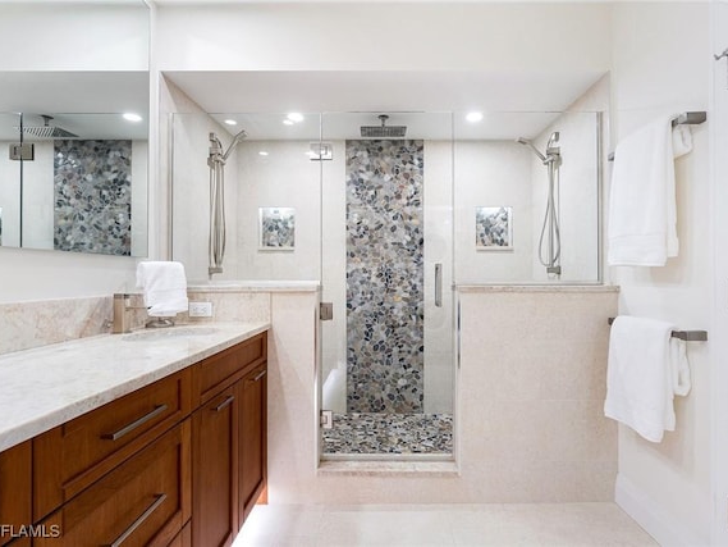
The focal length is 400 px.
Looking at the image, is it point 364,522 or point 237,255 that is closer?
point 364,522

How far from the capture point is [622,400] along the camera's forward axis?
1785mm

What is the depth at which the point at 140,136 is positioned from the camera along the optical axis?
6.50ft

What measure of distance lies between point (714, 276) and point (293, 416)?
1.92m

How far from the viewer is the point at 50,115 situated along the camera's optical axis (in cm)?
148

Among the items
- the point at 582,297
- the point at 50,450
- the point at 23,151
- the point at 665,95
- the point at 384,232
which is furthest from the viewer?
the point at 384,232

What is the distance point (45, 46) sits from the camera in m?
1.52

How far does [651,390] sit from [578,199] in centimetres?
112

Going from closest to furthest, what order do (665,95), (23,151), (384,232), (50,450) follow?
(50,450) < (23,151) < (665,95) < (384,232)

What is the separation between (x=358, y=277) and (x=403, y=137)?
0.92 meters

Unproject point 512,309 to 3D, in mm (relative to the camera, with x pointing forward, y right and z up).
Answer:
(2069, 780, -188)

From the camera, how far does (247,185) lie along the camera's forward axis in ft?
7.85

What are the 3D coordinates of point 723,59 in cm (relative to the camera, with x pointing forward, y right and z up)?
(137, 128, 76)

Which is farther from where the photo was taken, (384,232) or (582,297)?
(384,232)

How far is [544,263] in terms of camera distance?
227cm

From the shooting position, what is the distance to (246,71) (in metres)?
2.14

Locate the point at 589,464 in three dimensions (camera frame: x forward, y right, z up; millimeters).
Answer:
(2037, 1173, -991)

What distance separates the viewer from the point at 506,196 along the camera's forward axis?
7.66ft

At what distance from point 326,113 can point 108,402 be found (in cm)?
190

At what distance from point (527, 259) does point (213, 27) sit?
213 centimetres

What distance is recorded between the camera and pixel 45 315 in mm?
1479

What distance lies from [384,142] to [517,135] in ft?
2.64

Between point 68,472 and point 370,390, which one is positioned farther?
point 370,390
